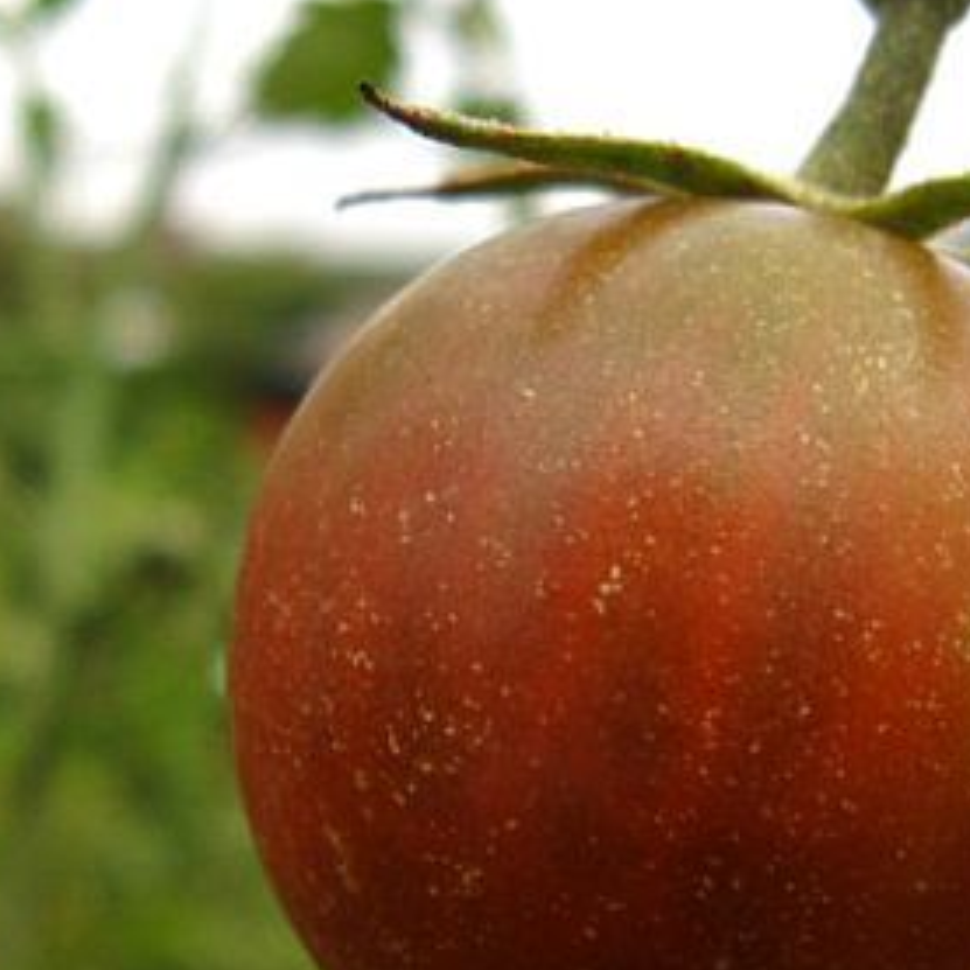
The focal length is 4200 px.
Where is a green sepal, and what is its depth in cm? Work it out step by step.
Pixel: (597, 155)
Edges: (362, 92), (842, 201)
Size in the image = √((842 − 362)² + (201 − 92)²) = 492 px
Actual size ≈ 1.9 cm
Distance from the camera = focal length × actual size ÷ size in the image = 4200 × 1.9 ÷ 492 = 16.2 cm
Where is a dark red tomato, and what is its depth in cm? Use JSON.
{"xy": [702, 674], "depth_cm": 14.7}
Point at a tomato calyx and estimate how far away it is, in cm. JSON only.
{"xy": [803, 194], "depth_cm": 15.9}
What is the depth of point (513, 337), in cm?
15.1
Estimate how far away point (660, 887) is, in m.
0.15
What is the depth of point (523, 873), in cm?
14.8
